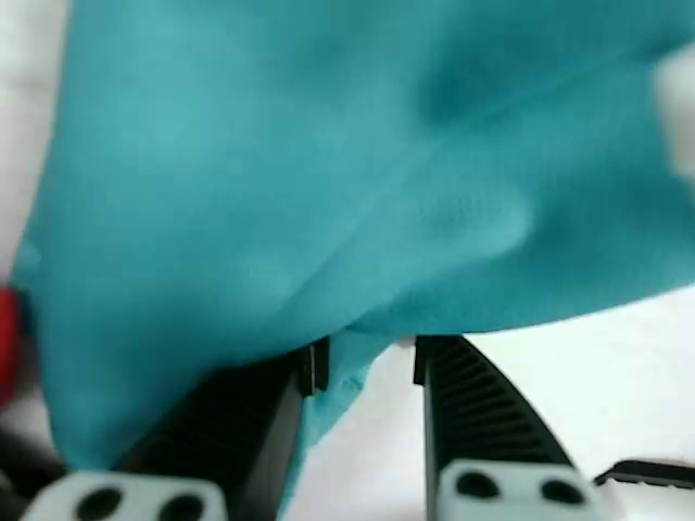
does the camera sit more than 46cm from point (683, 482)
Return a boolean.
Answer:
False
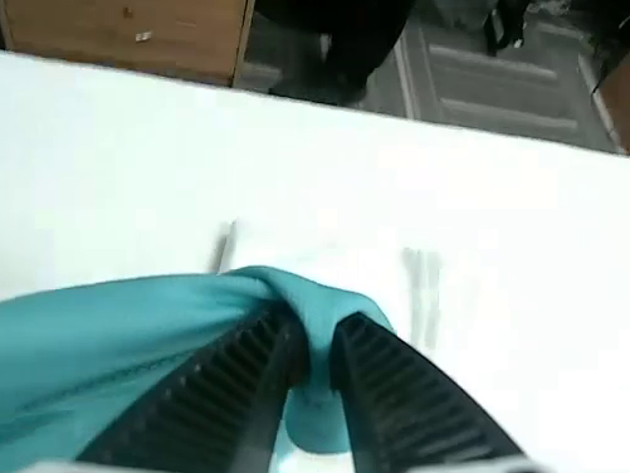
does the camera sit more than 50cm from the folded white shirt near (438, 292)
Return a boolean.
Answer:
False
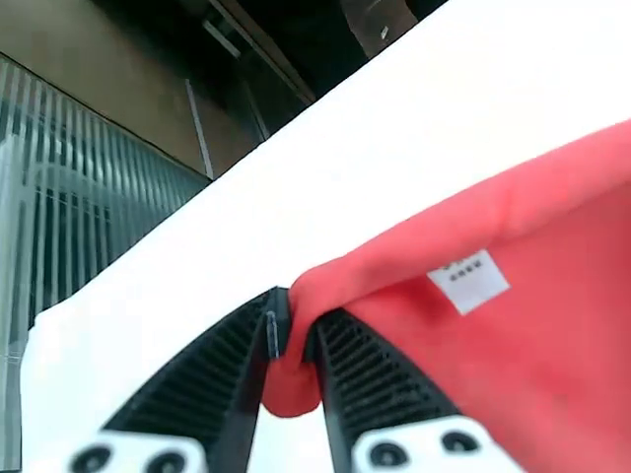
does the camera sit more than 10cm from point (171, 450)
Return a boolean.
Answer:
False
